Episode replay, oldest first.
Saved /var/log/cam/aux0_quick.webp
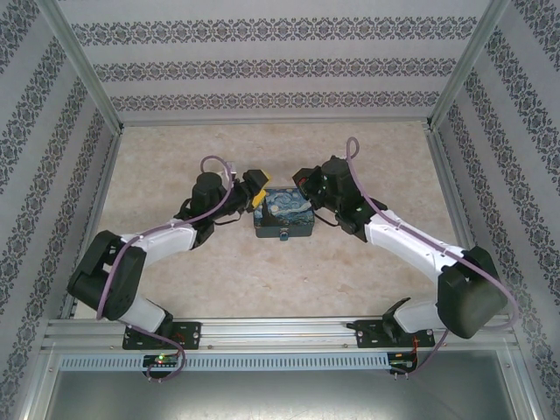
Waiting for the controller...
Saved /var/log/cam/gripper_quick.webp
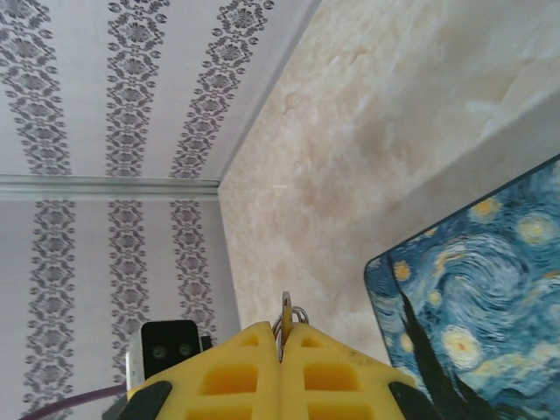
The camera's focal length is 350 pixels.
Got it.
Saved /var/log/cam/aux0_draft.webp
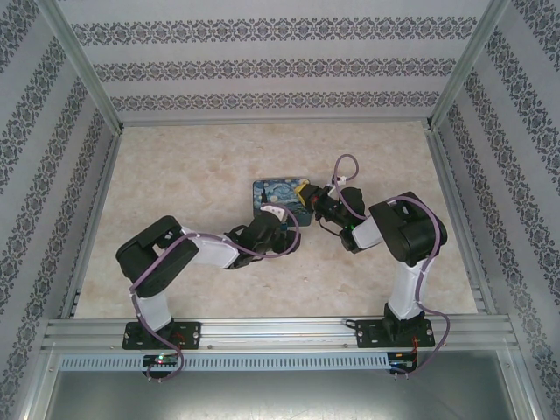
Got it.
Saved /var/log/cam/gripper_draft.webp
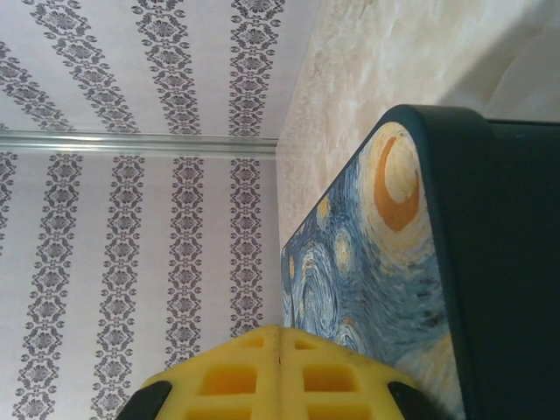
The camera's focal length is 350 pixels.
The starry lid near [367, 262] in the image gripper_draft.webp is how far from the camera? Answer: 9.0 cm
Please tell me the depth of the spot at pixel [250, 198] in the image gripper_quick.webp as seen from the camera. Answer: 64.5 cm
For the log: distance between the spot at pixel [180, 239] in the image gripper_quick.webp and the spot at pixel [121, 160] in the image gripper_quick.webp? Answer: 21.4 cm
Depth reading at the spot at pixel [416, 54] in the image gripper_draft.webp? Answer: 20.2 cm
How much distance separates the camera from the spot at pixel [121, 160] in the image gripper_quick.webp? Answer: 71.5 cm
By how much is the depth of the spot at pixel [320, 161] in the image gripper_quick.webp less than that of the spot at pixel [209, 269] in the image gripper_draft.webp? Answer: 32.2 cm
